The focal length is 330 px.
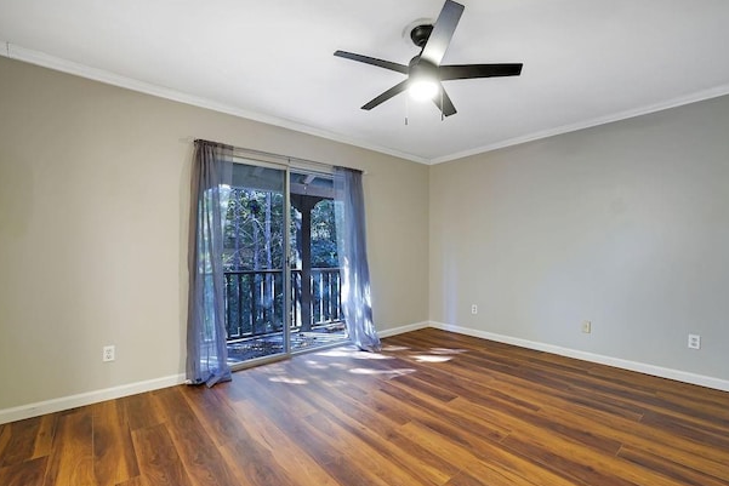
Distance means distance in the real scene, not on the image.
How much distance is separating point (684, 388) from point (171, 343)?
4300 millimetres

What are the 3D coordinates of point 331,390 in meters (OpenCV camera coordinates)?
(-0.27, 1.22, 2.73)

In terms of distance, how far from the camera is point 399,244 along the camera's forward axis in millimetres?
4536

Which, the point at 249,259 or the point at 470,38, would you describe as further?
the point at 249,259

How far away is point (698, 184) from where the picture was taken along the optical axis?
2773mm

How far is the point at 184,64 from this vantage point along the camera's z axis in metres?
2.45

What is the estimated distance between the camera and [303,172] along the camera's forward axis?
12.5 feet

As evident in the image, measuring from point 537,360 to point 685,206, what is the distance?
75.3 inches

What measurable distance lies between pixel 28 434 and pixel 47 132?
1979mm

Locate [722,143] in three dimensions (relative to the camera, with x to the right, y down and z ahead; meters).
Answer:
(2.93, -0.81, 2.67)

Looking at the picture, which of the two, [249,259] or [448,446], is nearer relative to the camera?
[448,446]

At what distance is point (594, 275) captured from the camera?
10.9 ft

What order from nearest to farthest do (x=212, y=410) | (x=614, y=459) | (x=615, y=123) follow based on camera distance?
(x=614, y=459), (x=212, y=410), (x=615, y=123)

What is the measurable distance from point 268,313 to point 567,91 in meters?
3.89

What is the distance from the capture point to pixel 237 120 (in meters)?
3.20

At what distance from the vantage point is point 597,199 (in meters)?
3.33

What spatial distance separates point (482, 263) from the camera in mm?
4294

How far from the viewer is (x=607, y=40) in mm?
2090

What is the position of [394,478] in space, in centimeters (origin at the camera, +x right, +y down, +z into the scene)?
(16, 119, 166)

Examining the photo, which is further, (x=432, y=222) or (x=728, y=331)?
(x=432, y=222)

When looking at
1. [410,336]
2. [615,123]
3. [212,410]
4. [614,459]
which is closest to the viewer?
[614,459]

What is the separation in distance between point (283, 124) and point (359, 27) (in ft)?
5.45

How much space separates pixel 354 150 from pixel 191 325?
260cm
